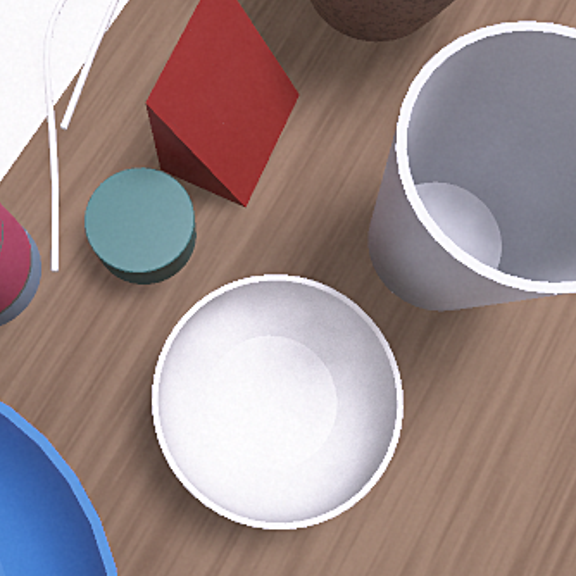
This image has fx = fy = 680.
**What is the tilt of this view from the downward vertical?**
13 degrees

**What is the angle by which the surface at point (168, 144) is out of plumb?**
0 degrees

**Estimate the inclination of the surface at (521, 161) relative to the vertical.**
8 degrees

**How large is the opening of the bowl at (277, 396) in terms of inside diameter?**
8.5 centimetres

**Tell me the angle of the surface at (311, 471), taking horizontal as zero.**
40 degrees

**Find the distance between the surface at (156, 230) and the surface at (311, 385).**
8.8 centimetres

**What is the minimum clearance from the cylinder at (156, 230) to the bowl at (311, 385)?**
2.1 centimetres

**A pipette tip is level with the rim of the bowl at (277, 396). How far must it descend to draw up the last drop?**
3.1 centimetres

